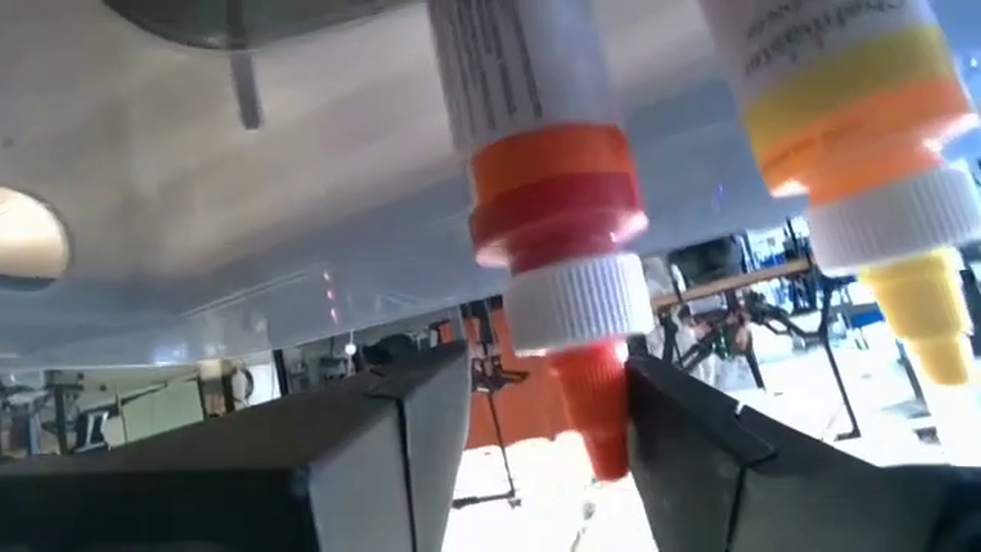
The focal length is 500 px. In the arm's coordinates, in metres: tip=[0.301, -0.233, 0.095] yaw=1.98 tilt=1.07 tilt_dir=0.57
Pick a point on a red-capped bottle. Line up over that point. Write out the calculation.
Red-capped bottle: pixel (560, 230)
Spot straight below the gripper: above the picture
Error right in the picture ≈ 0.007 m
Error up in the picture ≈ 0.022 m, ignoring height (the point only appears below the landing spot because of the viewpoint)
Picture right, in the arm's axes = (cos(yaw), sin(yaw)) = (cos(1.98), sin(1.98)) = (-0.398, 0.917)
Picture up, in the arm's axes = (-sin(yaw), cos(yaw)) = (-0.917, -0.398)
Move = error right × picture right + error up × picture up = 0.007 × (-0.398, 0.917) + 0.022 × (-0.917, -0.398) = (-0.023, -0.002) m
Goal = tip + move = (0.301, -0.233) + (-0.023, -0.002) = (0.278, -0.235) m
Length of the move = √((-0.023)² + (-0.002)²) = 0.023 m
Lined up before the move (within 0.02 m)? 0.023 ≥ 0.02, so no
